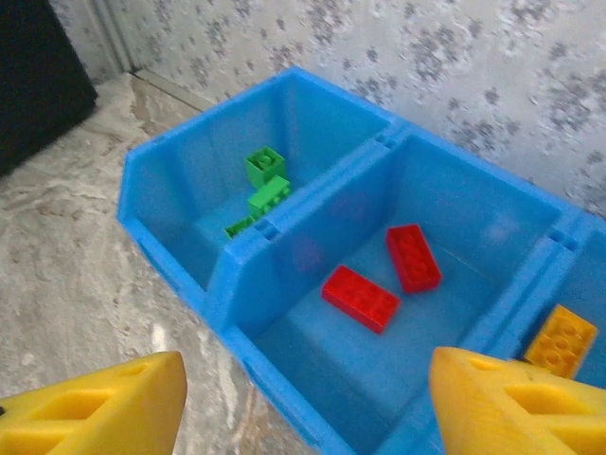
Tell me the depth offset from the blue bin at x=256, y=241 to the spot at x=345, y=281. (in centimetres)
roughly 8.1 centimetres

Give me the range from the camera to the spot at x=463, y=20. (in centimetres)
roughly 28.0 centimetres

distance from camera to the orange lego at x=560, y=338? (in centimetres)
roughly 29.3 centimetres

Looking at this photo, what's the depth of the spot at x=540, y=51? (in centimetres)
roughly 26.1 centimetres

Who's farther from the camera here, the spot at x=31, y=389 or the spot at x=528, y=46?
the spot at x=31, y=389

